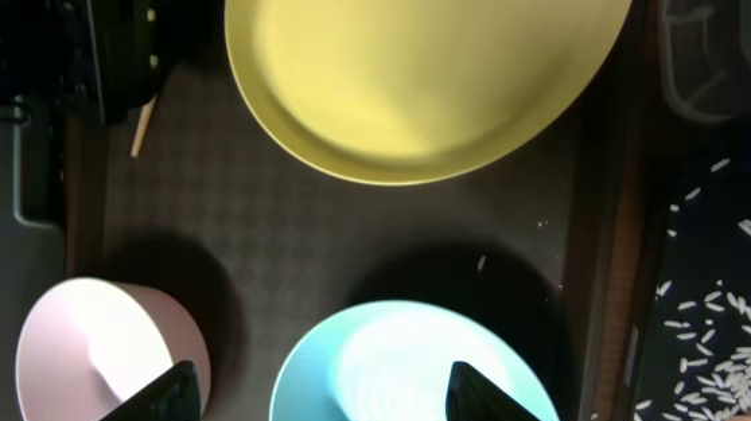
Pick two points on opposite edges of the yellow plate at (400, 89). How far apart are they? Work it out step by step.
Real size ≈ 15.7 cm
Edge pixels: (242, 92), (580, 92)
Size in the image = 580 − 242 = 338 px
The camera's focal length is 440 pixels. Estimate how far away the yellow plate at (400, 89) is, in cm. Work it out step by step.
Depth = focal length × real size / size in the image = 440 × 15.7 / 338 = 20.4 cm
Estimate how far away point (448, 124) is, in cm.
20.7
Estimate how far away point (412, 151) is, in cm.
21.4
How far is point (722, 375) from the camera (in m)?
0.177
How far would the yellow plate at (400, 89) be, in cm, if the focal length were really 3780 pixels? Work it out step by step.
Depth = focal length × real size / size in the image = 3780 × 15.7 / 338 = 175.6 cm
